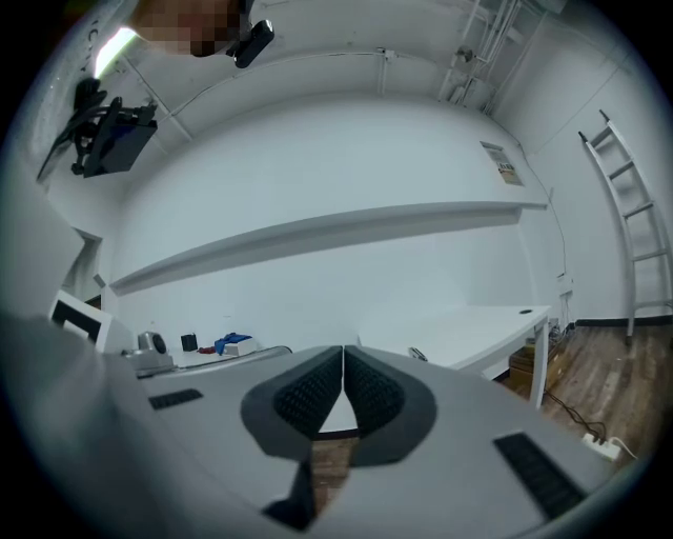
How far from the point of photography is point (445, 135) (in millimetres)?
1020

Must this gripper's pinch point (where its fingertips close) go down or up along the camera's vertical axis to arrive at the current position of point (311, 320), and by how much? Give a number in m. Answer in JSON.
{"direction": "down", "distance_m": 0.263}

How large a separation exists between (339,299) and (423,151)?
1.26 meters

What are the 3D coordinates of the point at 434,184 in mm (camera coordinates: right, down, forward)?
(648, -565, 911)

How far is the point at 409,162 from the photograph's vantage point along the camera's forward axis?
37.20 inches

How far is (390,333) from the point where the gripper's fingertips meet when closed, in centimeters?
79.8

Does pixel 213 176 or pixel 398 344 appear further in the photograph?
pixel 213 176

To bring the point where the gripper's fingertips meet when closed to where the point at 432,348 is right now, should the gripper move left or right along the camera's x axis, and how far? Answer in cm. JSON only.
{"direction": "right", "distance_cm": 33.9}

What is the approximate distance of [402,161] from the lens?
37.25 inches

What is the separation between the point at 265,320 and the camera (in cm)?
92.2

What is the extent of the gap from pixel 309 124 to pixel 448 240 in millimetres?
1434

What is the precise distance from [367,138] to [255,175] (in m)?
0.87

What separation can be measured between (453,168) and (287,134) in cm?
133.3

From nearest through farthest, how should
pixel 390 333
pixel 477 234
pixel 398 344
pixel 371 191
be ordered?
1. pixel 398 344
2. pixel 390 333
3. pixel 371 191
4. pixel 477 234

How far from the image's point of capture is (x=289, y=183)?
0.92m

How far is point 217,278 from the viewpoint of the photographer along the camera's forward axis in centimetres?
97.3

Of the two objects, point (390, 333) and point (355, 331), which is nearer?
point (390, 333)

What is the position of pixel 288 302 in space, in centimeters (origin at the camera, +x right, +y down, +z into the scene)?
(-31.2, 21.4, 94.3)

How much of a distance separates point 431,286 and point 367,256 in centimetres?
47.2

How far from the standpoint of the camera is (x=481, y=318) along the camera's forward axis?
63.8 cm

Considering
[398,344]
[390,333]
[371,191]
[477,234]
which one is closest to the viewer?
[398,344]

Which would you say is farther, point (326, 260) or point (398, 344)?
point (326, 260)

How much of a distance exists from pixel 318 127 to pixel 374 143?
48.4 centimetres

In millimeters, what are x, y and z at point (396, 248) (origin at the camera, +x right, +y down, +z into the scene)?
(378, -125, 1003)

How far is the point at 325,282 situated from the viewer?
96.5cm

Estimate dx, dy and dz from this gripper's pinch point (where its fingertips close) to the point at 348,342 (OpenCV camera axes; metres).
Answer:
(0.063, 0.393, 0.789)

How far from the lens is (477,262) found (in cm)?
98.2
